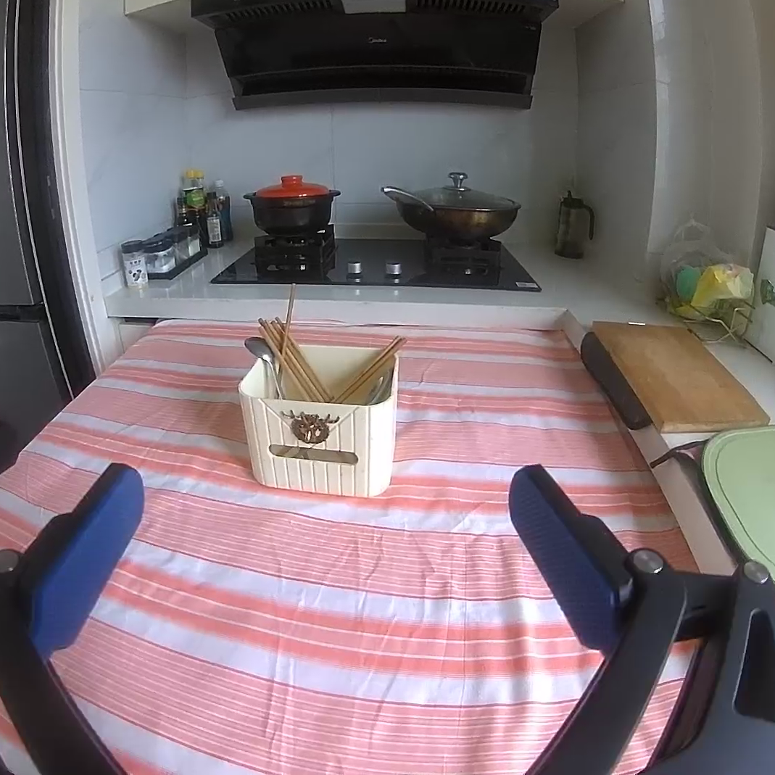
Q: Which side of the photo is the wooden cutting board near (670, 377) on, right or left?
A: right
Q: With the gripper at the image centre, which of its sides is less likely to bump the wooden cutting board near (670, 377), right or left?
A: left
